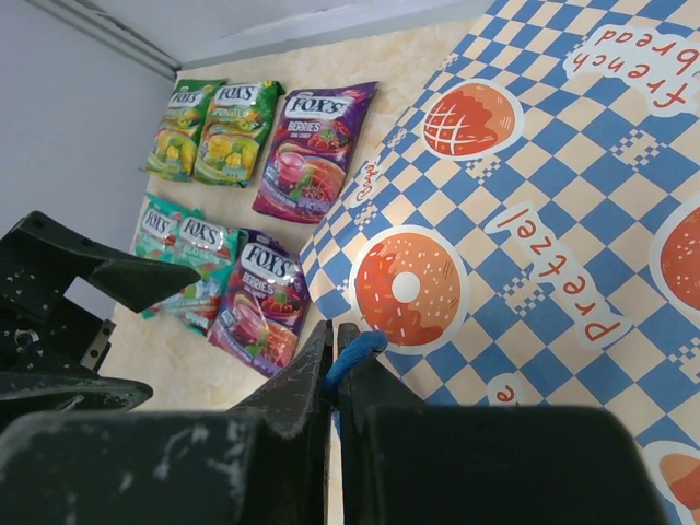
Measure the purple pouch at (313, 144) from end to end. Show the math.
Physical size ≈ 15.6 cm
Endpoints: (288, 219), (332, 89)
Apparent size = √((332 − 288)² + (219 − 89)²) = 137 px
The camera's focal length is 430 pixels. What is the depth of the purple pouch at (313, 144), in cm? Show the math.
Distance = focal length × physical size / apparent size = 430 × 15.6 / 137 = 49.0 cm
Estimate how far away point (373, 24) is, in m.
0.487
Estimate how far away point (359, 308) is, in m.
0.174
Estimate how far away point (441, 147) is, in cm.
18.5
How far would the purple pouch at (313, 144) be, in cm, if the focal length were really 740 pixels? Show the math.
Distance = focal length × physical size / apparent size = 740 × 15.6 / 137 = 84.3 cm
